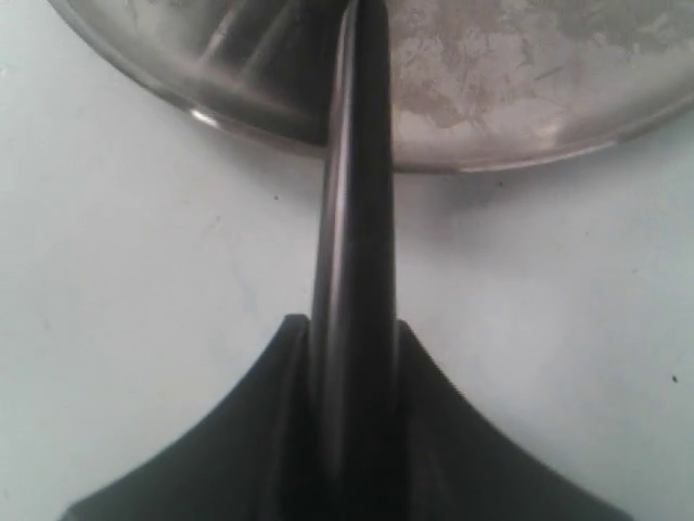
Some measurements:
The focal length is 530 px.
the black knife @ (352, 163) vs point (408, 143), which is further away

point (408, 143)

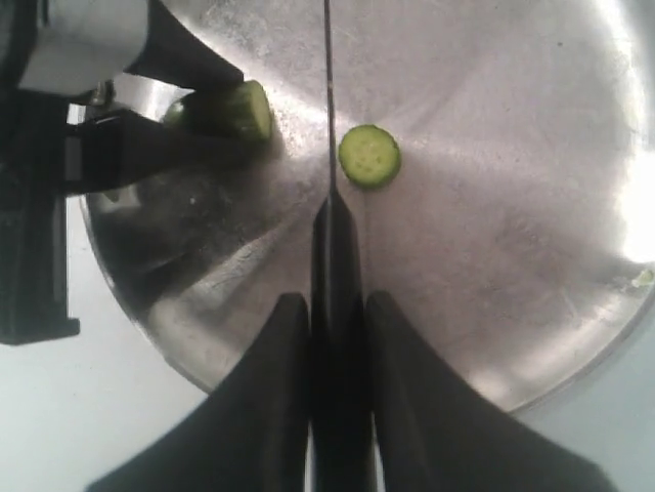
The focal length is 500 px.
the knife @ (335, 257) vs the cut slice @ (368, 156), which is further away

the cut slice

